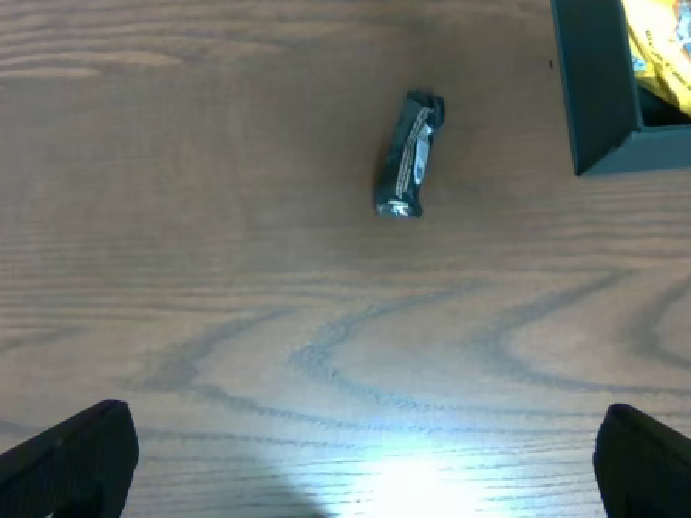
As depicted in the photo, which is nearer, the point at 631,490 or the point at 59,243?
the point at 631,490

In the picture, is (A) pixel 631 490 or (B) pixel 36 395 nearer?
(A) pixel 631 490

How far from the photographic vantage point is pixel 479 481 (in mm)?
306

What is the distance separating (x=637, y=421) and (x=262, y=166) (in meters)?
0.295

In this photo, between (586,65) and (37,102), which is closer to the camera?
(586,65)

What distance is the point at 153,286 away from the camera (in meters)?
0.340

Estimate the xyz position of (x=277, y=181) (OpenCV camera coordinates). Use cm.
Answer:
(-4.6, -5.2, 34.0)

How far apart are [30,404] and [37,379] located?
1.7 centimetres

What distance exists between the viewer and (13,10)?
1.231 feet

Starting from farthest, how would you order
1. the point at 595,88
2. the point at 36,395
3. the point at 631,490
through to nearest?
the point at 36,395 > the point at 595,88 > the point at 631,490

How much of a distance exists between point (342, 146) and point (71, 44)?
21.5 centimetres

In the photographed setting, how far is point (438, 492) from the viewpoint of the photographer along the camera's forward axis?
30.8 centimetres

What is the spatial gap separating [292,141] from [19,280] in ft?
0.692

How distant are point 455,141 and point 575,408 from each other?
0.186 metres

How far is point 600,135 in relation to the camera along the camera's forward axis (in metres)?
0.284

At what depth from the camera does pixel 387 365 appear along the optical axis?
31.9 cm

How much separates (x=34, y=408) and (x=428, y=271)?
0.276 metres

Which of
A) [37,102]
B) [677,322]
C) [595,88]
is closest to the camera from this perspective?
[595,88]

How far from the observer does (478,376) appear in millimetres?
313

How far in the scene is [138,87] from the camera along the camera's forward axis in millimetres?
358

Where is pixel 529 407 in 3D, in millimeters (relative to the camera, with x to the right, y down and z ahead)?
(114, 92, 308)

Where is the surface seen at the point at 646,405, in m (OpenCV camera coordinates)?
(0.185, 0.090, 0.302)

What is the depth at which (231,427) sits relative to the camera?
12.77 inches
